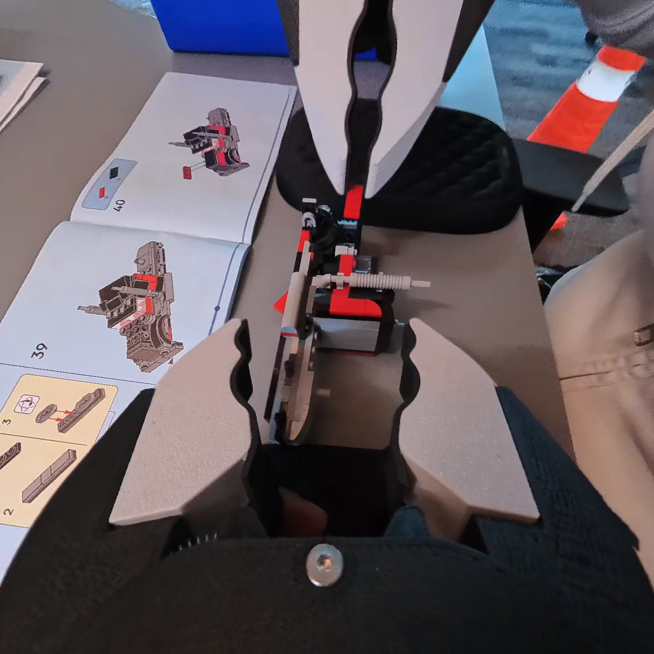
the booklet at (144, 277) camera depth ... 205 mm
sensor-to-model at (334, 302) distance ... 150 mm
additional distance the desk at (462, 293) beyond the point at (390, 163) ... 51 mm
